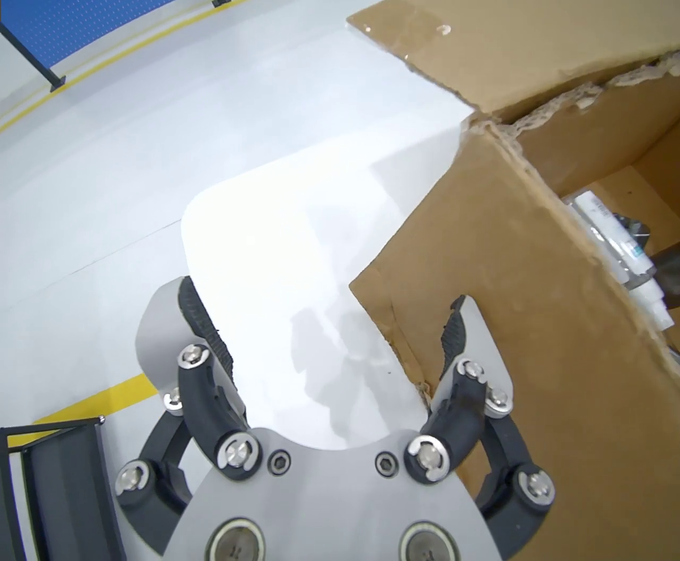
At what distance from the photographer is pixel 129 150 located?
131.4 cm

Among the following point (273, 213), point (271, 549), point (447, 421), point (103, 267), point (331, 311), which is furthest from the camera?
point (103, 267)

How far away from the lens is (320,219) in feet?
0.91

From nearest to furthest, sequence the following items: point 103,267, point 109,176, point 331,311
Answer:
point 331,311 < point 103,267 < point 109,176

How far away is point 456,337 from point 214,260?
25.0 centimetres

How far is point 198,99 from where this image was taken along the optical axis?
1.38 metres

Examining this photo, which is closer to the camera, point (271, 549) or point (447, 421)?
point (271, 549)

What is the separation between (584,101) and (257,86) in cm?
167.4

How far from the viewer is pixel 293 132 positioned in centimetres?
120.1

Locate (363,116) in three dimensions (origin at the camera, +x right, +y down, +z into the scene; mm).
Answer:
(159, -803, 1183)

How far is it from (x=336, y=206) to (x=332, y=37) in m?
1.79

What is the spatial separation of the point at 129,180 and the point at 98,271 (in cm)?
49.8

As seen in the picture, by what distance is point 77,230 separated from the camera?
1.18 m

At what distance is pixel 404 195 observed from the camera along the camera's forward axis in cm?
27.6

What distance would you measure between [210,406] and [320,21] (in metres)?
2.22

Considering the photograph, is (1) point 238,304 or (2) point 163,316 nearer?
(2) point 163,316

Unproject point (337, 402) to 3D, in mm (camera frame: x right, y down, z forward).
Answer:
(6, 100, 219)

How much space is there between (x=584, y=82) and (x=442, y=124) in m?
0.22

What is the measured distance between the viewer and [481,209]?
0.12 metres

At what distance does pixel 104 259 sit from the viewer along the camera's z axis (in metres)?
1.10

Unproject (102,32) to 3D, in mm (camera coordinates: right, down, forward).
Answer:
(-1689, -1885, 1627)

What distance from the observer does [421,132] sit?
30.0 centimetres

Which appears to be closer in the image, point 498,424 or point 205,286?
point 498,424
